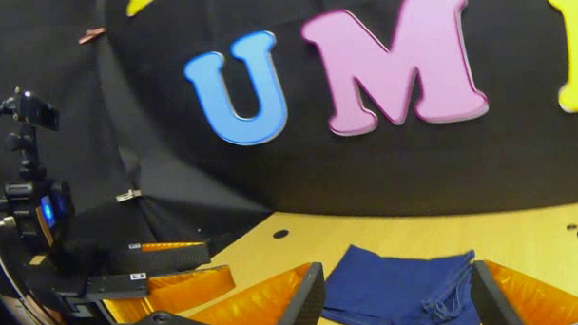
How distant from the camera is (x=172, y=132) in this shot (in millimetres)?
990

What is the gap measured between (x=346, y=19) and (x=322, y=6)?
73 mm

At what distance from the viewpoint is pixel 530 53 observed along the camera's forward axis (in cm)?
43.1

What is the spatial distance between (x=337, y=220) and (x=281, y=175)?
0.722ft

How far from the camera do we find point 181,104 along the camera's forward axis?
2.992 ft

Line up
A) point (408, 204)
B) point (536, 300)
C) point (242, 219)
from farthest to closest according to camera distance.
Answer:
1. point (242, 219)
2. point (408, 204)
3. point (536, 300)

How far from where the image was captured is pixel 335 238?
0.79m

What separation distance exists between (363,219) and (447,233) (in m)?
0.26

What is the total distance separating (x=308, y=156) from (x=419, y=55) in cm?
39.7

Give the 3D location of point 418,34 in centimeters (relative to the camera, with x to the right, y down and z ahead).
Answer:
(25.9, -30.6, 54.1)

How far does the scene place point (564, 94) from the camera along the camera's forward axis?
418 mm

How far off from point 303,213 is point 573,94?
84.5 centimetres

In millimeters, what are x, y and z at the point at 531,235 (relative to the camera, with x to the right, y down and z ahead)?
(491, 197, 474)

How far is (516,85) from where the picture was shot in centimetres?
47.1

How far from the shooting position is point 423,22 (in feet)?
1.73

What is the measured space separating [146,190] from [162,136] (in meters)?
0.29

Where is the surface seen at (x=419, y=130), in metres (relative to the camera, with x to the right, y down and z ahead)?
(0.284, -0.078, 0.615)

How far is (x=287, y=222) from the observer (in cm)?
97.3

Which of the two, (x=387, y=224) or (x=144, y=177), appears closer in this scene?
(x=387, y=224)

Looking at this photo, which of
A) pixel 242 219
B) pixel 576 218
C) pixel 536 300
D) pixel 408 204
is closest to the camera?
pixel 536 300

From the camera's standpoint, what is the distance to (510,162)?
0.54 m

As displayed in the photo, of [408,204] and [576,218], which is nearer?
[576,218]

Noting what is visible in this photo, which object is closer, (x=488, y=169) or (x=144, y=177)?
(x=488, y=169)
